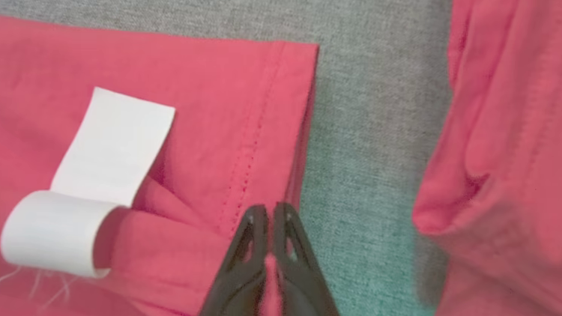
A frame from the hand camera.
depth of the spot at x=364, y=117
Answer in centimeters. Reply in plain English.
The spot at x=364, y=117 has a depth from the camera of 13.6cm.
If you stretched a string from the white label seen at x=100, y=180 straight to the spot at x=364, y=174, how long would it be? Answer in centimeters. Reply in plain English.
The Euclidean distance from the white label seen at x=100, y=180 to the spot at x=364, y=174 measures 8.5cm.
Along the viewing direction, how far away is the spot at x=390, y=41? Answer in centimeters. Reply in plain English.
Relative to the camera, the spot at x=390, y=41 sits at a depth of 14.4cm.
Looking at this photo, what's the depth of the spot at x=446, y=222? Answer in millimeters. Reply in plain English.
The spot at x=446, y=222 lies at roughly 92mm from the camera.
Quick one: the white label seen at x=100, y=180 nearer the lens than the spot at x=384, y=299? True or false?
True.
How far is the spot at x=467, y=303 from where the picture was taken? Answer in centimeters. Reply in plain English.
Looking through the camera, the spot at x=467, y=303 is about 10.2cm away.
